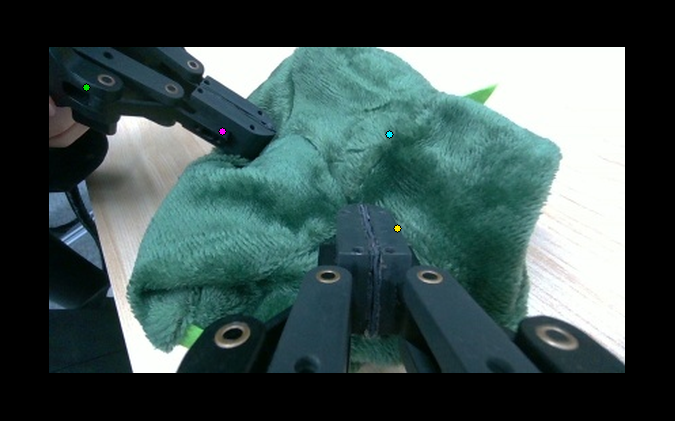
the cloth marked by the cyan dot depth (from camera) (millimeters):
124
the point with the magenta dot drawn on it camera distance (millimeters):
139
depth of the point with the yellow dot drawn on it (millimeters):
88
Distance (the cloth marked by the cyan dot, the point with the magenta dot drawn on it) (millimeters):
78
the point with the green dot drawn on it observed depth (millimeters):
107
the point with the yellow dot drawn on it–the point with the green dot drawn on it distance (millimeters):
122
